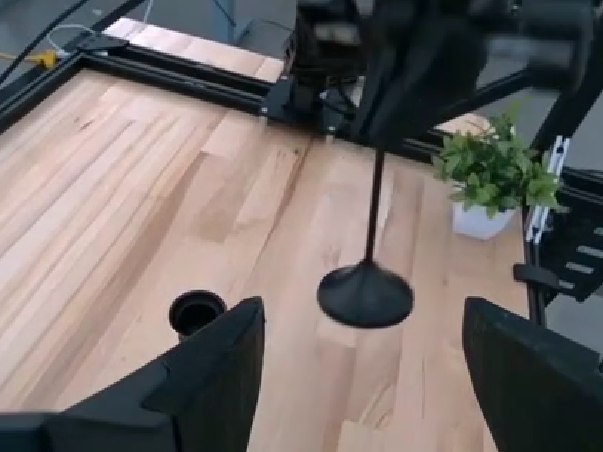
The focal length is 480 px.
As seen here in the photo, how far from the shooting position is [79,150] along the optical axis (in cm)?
66.1

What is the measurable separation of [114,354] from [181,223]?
7.27 inches

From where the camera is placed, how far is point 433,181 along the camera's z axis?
72.3cm

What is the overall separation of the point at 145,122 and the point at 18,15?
2481 mm

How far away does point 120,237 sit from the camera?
0.57m

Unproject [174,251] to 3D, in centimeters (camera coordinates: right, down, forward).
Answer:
(-14.7, 3.0, 56.4)

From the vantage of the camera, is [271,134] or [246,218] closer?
[246,218]

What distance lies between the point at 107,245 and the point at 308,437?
31.2 cm

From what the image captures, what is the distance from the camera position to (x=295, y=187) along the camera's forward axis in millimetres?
668

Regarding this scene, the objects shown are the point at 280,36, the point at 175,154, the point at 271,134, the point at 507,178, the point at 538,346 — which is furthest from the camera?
the point at 280,36

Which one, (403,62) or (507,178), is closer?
(403,62)

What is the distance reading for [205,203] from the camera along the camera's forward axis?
62.5 centimetres

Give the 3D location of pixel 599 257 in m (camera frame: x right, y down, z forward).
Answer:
(0.496, 0.052, 0.771)

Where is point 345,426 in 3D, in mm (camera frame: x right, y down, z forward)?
(42, 190, 448)

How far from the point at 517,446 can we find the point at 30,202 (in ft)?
2.06

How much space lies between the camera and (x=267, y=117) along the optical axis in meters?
0.75

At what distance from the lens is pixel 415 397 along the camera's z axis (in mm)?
476

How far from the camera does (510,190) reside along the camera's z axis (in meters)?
0.56

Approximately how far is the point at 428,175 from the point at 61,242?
50.8 centimetres

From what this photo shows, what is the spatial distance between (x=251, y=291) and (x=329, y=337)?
0.334 feet

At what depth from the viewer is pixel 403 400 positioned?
47.2 cm

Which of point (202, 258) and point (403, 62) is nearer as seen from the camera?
point (403, 62)

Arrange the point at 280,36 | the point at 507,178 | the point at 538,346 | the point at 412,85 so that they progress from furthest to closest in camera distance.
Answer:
the point at 280,36, the point at 507,178, the point at 412,85, the point at 538,346
